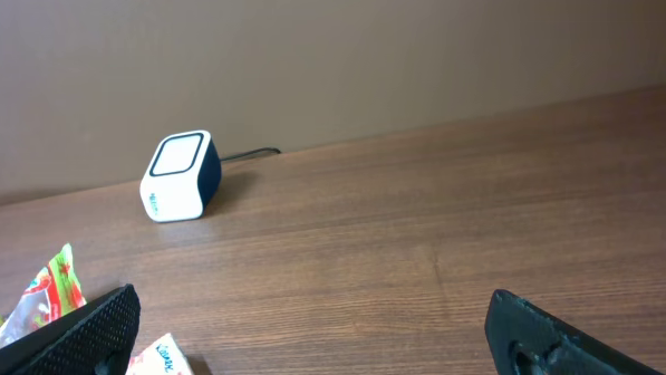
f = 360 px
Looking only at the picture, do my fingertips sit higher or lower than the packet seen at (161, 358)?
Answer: Higher
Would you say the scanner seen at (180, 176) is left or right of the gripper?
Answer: Left
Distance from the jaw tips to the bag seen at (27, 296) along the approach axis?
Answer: 18.8 centimeters
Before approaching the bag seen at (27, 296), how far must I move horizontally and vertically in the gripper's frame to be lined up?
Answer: Left: 27.3 centimeters, down: 17.8 centimeters
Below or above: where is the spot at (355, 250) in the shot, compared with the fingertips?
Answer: Above
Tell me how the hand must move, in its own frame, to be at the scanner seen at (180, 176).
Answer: Left: 18.1 centimeters, down: 13.6 centimeters, forward: 36.8 centimeters
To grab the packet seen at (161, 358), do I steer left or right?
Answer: Left
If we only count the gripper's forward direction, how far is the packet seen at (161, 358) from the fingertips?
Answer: 11.2 centimeters
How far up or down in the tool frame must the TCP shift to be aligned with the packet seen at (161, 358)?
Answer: Down: 16.5 centimeters
